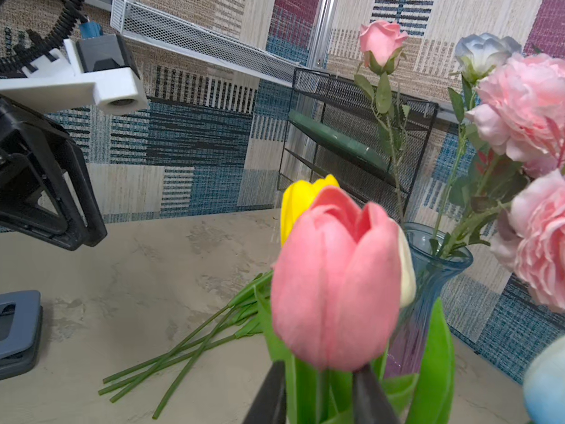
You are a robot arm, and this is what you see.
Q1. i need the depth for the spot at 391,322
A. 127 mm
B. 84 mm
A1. B

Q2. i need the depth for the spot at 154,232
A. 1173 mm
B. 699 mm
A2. B

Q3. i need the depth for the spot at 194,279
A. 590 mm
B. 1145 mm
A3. A

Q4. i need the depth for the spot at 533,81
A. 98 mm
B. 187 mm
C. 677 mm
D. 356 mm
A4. B

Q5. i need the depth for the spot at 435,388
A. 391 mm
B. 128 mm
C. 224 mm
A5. B

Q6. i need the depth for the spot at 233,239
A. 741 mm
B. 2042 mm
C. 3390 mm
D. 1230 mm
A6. A

